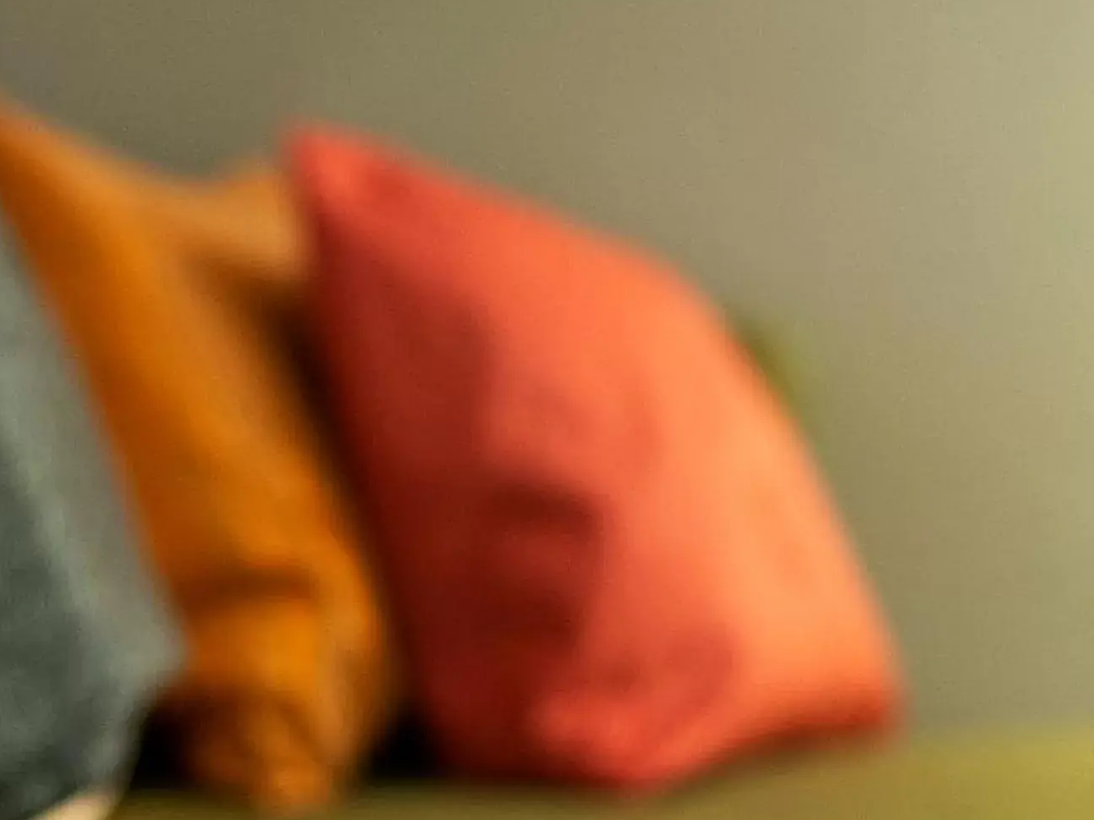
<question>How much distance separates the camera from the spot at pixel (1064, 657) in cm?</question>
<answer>256 centimeters.</answer>
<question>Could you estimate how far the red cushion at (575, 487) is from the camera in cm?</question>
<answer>189 centimeters.</answer>
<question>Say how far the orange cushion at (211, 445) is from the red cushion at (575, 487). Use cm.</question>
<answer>22 centimeters.</answer>
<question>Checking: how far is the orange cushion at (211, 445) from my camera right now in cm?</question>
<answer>186 centimeters.</answer>
